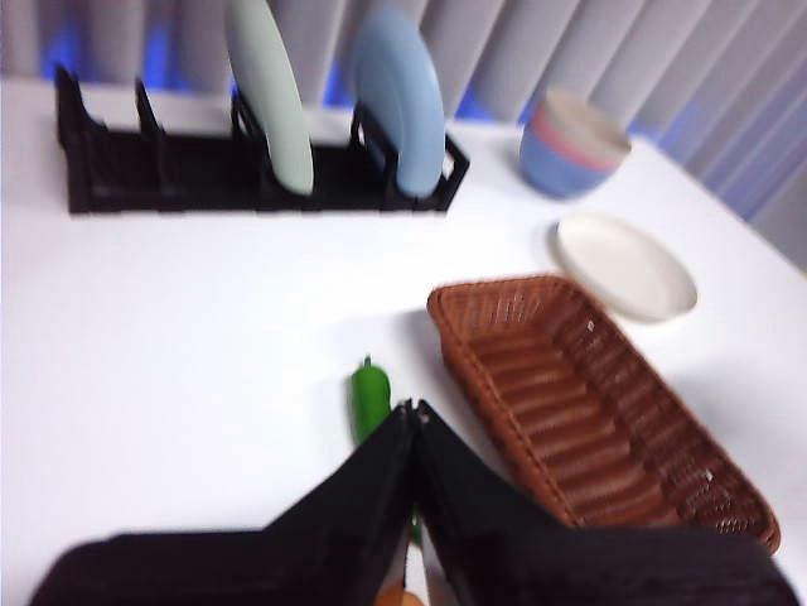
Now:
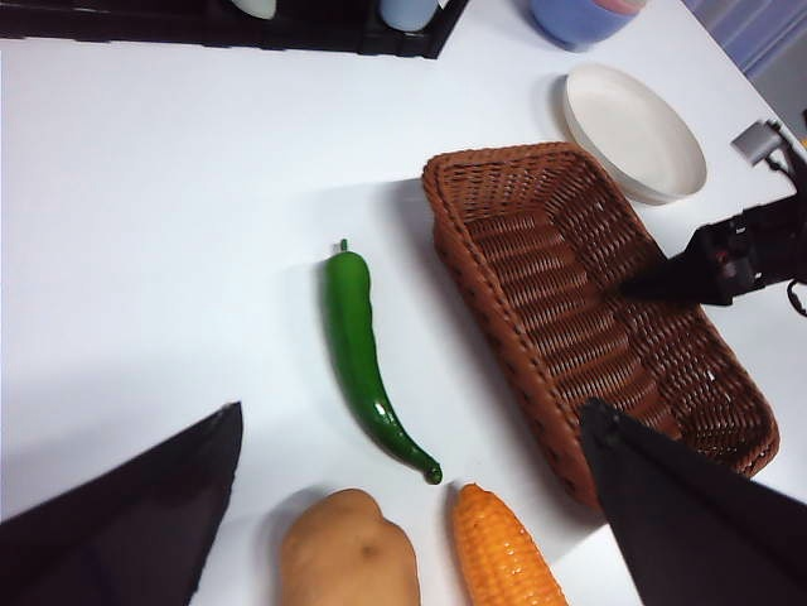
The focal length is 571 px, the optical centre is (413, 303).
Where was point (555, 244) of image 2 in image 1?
[553, 358]
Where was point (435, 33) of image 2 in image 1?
[443, 194]
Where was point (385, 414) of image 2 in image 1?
hidden
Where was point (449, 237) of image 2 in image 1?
[452, 351]
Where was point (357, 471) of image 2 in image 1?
hidden
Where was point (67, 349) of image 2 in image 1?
[135, 447]
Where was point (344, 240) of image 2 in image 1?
[368, 356]
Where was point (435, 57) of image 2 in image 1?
[445, 212]
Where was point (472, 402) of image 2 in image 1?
hidden
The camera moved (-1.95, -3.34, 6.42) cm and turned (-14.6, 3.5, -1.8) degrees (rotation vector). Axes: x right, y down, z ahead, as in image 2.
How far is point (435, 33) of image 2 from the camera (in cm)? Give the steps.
In image 1: (443, 194)
Lens distortion: small
With the camera's turn undone = (443, 194) rotated by (14.6, -3.5, 1.8) degrees = (415, 33)
Shift in x = 415 − 435 = -20 px
Pixels from centre = 415 − 413 = 2 px
Depth = (focal length × move right − pixels from centre × move ahead) / shift = (571 × (-1.95) − 2 × 6.42) / (-20) = (-1113.45 − 12.84) / (-20) = -1126.29 / (-20) = 56.3 cm
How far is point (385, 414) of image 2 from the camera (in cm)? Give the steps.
In image 1: hidden, so can't triangulate
Estimated depth ≈ 35.2 cm
